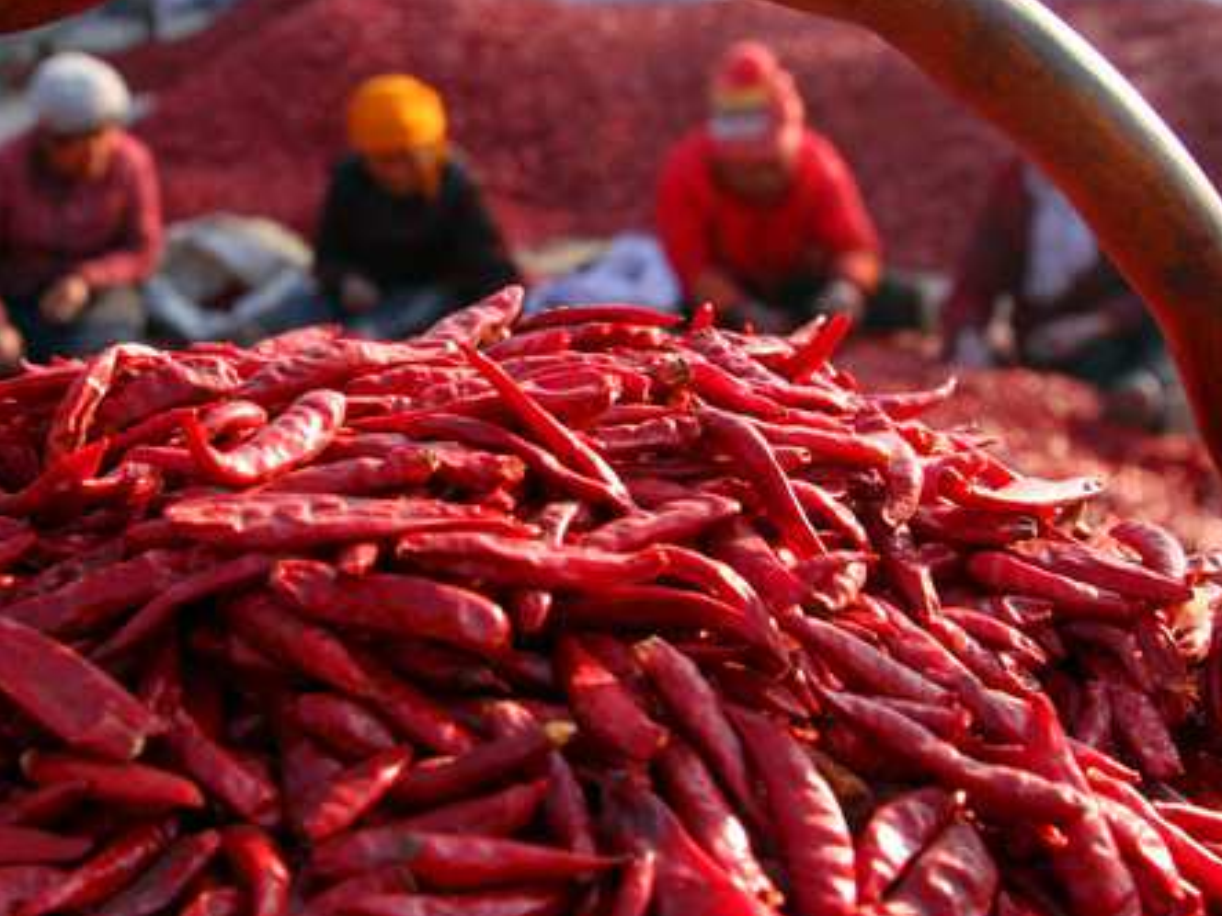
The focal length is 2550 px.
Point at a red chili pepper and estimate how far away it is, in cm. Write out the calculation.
Position in the image: (321, 520)
Edges: (164, 520), (511, 520)
Size in pixels = 511 - 164 = 347 px
Actual size ≈ 7.5 cm
Depth = focal length * actual size / size in pixels = 2550 * 7.5 / 347 = 55.1 cm
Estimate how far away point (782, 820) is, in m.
0.543
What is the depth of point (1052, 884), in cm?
54.9
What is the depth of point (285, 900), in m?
0.536
